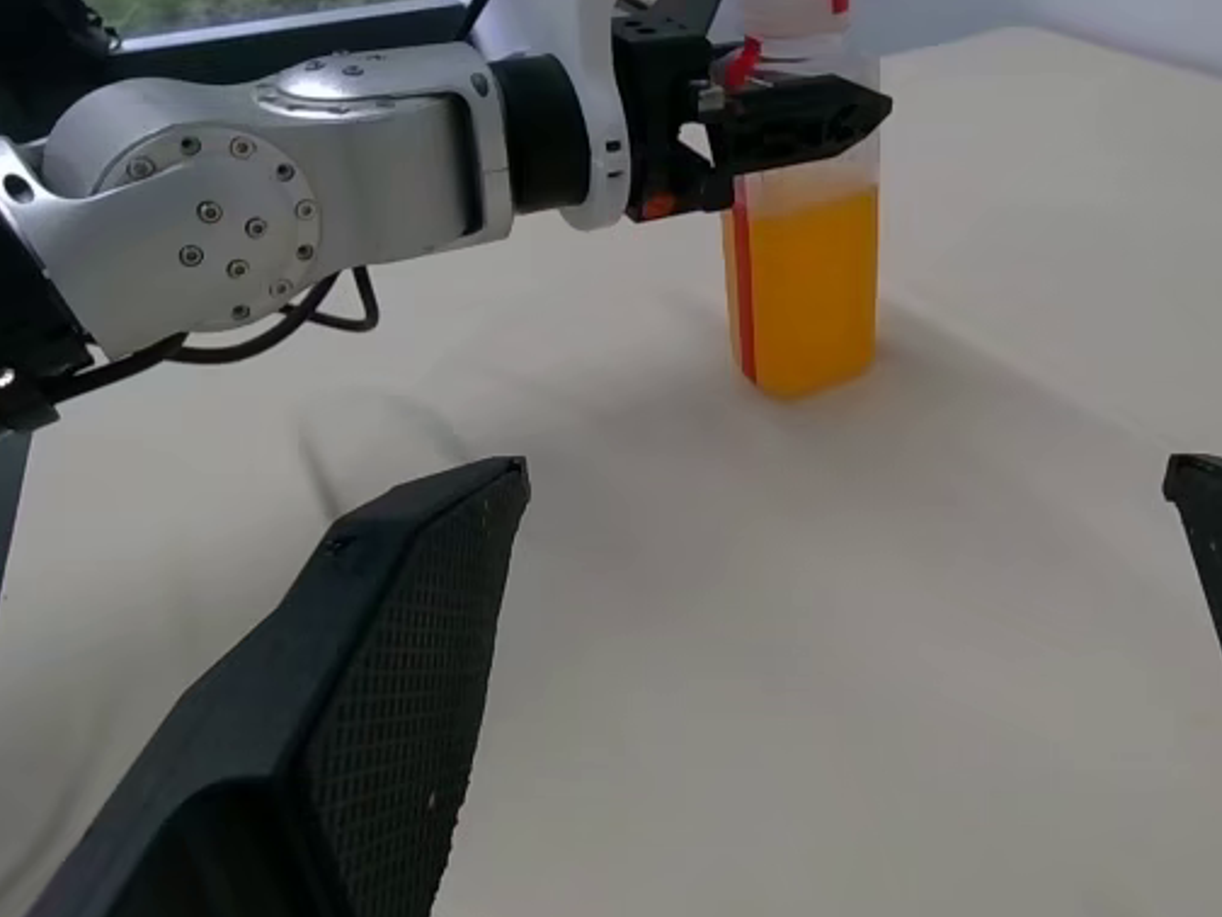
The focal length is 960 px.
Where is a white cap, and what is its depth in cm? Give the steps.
Position in the image: (794, 1)
Endpoints: (743, 1), (847, 1)
Apparent span = 847 - 743 = 104 px
Physical span ~ 3.7 cm
Depth = focal length * physical span / apparent span = 960 * 3.7 / 104 = 34.2 cm
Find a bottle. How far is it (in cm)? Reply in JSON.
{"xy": [798, 231], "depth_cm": 36.4}
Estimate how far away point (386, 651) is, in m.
0.067
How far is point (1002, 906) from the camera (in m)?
0.219
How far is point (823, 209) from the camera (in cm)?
36.0
